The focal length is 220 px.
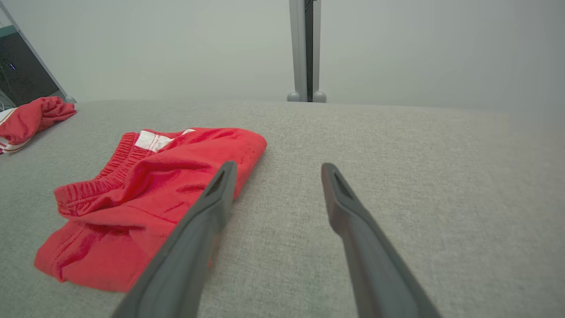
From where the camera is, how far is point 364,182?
7.88 inches

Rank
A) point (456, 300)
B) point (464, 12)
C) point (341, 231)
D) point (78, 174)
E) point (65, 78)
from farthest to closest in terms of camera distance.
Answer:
1. point (65, 78)
2. point (464, 12)
3. point (78, 174)
4. point (456, 300)
5. point (341, 231)

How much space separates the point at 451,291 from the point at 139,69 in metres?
0.897

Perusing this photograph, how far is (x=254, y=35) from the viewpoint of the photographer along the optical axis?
1.828 ft

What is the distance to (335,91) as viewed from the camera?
609 mm

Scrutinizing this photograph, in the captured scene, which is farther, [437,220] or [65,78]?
[65,78]

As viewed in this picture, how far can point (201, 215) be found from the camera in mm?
74

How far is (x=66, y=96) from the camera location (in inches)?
34.06

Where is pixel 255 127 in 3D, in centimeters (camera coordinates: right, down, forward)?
(-3.5, -3.9, 29.3)

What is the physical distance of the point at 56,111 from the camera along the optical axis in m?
0.384

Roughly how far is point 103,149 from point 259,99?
45.5cm

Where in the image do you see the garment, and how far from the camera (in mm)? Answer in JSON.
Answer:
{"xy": [149, 194], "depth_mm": 157}

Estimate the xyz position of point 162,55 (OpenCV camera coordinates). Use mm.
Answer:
(-366, -310, 652)

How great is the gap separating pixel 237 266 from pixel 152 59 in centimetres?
74.6

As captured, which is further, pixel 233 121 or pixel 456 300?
pixel 233 121

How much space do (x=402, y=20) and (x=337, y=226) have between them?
1.841 ft

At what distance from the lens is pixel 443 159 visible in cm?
21.5

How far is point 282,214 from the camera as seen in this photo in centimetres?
18.2
